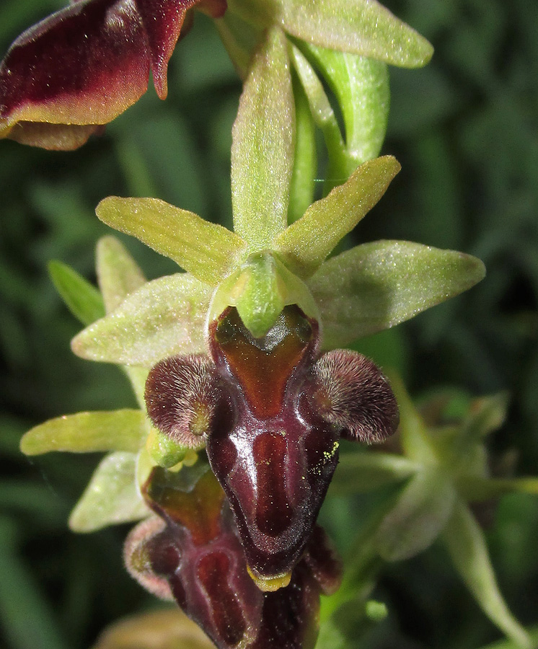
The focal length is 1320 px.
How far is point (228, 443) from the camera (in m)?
0.055
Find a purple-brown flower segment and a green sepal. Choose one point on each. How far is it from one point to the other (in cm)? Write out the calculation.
Purple-brown flower segment: at (271, 426), depth ≈ 5.5 cm
Green sepal: at (264, 147), depth ≈ 5.9 cm
Gap across the image ≈ 1.2 cm
Depth gap = 5.9 - 5.5 = 0.4 cm
Distance = √(gap across the image² + depth gap²) = √(1.2² + 0.4²) = 1.3 cm
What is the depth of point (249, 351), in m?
0.057
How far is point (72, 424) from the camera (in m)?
0.061
